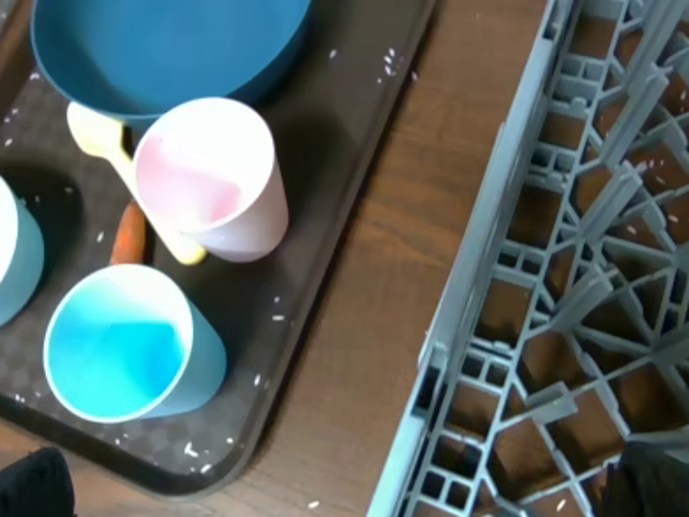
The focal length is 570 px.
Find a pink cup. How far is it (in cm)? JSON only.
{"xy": [204, 162], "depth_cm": 33.5}
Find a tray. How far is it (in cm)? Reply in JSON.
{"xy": [181, 454], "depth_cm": 33.7}
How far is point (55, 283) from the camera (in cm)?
38.3
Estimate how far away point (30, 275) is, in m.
0.370
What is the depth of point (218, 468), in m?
0.330
